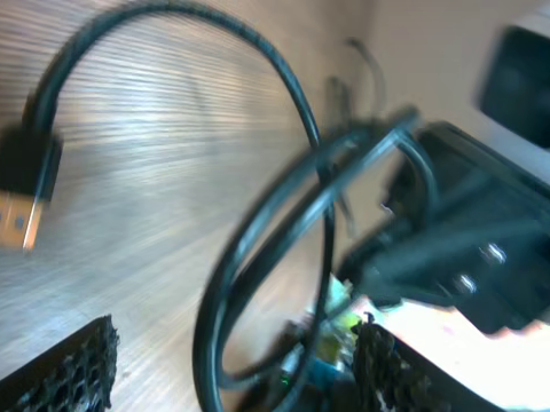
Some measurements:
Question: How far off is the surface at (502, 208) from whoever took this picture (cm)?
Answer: 15.7 cm

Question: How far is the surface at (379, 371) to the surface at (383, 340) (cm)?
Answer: 0.7 cm

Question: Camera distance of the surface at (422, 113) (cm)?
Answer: 85.2 cm

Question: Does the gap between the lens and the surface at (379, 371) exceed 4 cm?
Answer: yep

